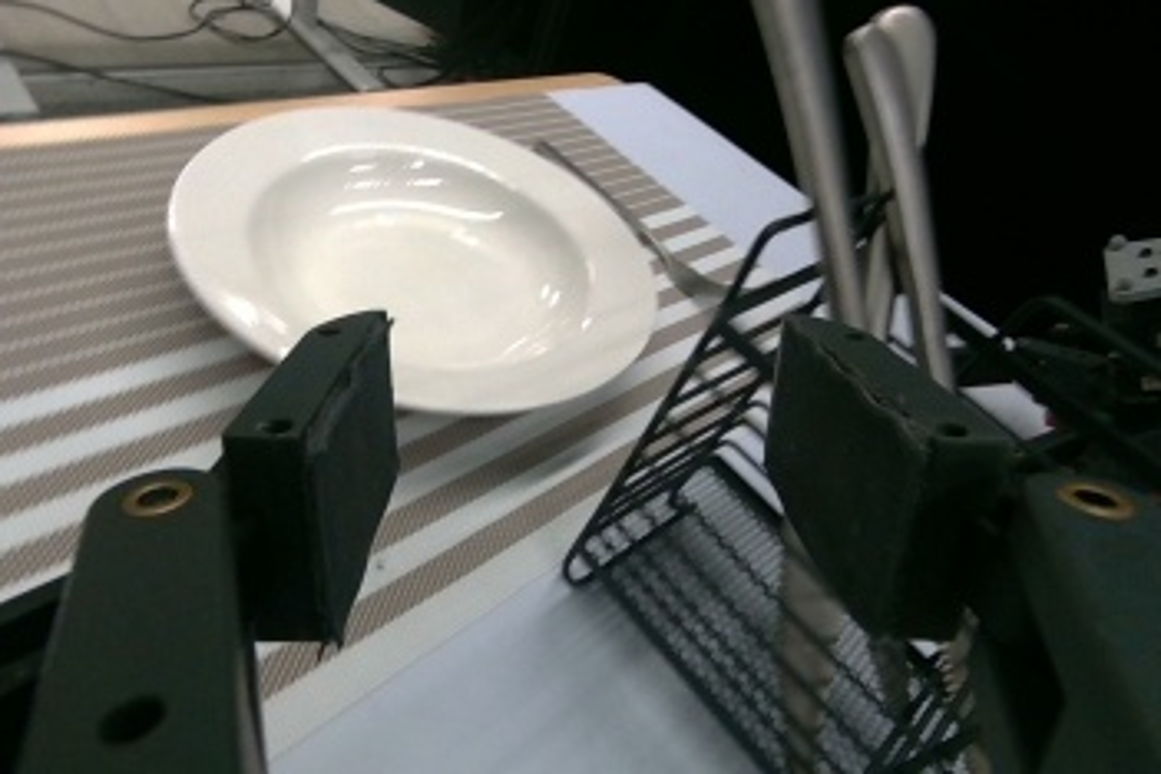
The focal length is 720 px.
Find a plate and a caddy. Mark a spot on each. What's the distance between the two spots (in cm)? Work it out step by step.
Plate: pixel (401, 246), depth ~ 35.0 cm
Caddy: pixel (699, 494), depth ~ 29.9 cm
Gap in the image plane ~ 17.5 cm
Depth gap = 35.0 - 29.9 = 5.1 cm
Total distance = sqrt(gap in the image plane**2 + depth gap**2) = sqrt(17.5**2 + 5.1**2) = 18.2 cm
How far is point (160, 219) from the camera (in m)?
0.32
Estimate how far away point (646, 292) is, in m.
0.33
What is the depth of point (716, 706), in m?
0.22
